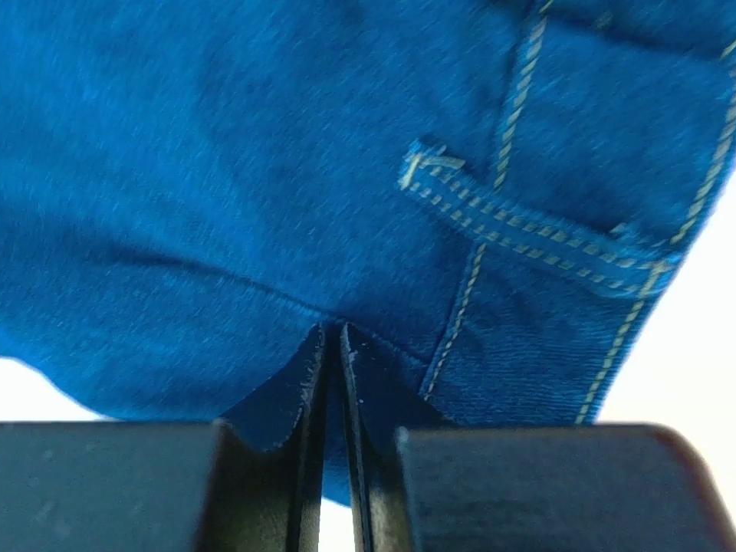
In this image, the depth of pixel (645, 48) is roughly 11.2cm.
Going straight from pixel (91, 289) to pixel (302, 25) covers 10.9cm.
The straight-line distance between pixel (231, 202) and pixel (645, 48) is 10.8cm.
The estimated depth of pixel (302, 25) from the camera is 12.2cm.
